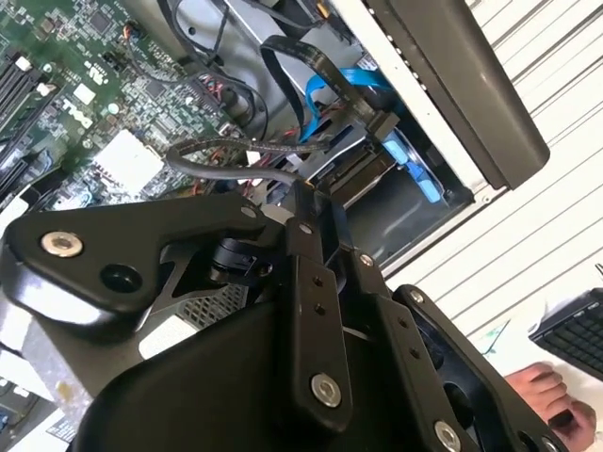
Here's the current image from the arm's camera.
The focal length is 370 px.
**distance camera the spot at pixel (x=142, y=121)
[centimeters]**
31.7 centimeters from the camera.

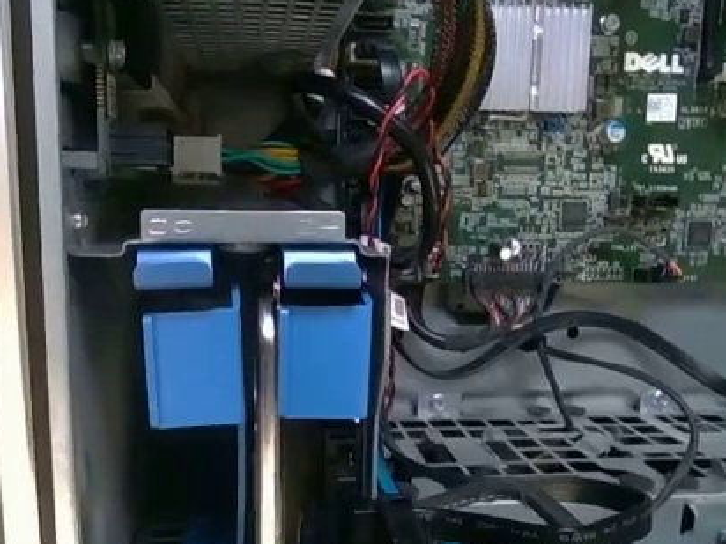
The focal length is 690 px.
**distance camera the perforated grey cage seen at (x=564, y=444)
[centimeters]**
28.2 centimeters from the camera.

